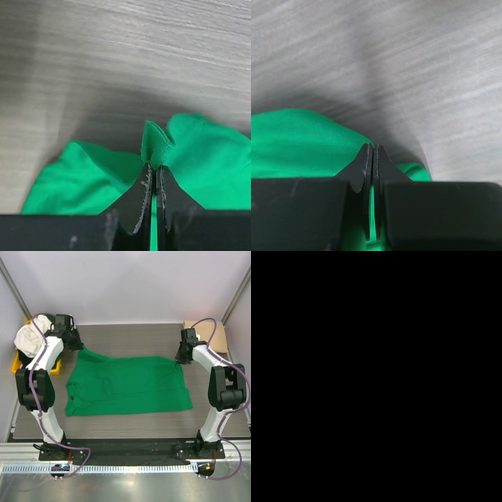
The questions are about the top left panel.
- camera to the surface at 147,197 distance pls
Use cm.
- 9.5 cm.
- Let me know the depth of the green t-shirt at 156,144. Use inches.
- 5.7 in.
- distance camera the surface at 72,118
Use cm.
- 26.6 cm.
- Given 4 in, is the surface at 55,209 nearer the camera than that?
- Nope.
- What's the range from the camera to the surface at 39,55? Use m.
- 0.251 m.
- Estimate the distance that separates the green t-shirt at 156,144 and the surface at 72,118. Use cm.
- 14.0 cm.
